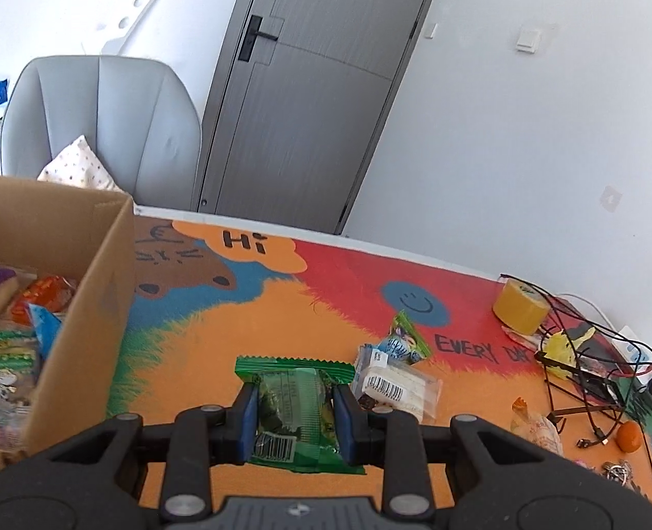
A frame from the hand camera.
The nearer to the camera, of the open cardboard box at pixel (x=95, y=317) and the grey chair at pixel (x=101, y=127), is the open cardboard box.
Taking the point at (x=467, y=370) as the reference, the point at (x=376, y=184) is farther away by one hundred fifty-two centimetres.
The green snack packet at pixel (x=292, y=399) lies at a distance from the point at (x=105, y=146) of about eighty-three centimetres.
The distance separating the point at (x=442, y=132) and the open cardboard box at pixel (x=95, y=317) is roughly one hundred forty-nine centimetres.
As the crow flies, the grey chair at pixel (x=101, y=127) to the point at (x=529, y=323) is ninety centimetres.
In the real scene, the point at (x=467, y=370) and the point at (x=376, y=184) are separated by one hundred sixty-one centimetres, point to point.
From the viewpoint, the point at (x=87, y=97) is farther than the green snack packet at pixel (x=292, y=399) by approximately fifty-three centimetres.
